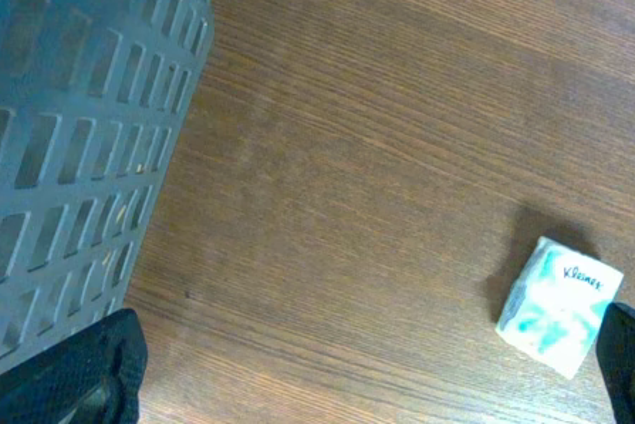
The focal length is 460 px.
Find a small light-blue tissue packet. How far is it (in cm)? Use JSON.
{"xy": [567, 283], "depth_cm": 29.4}
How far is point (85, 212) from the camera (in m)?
0.206
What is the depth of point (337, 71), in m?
0.327
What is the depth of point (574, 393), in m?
0.326
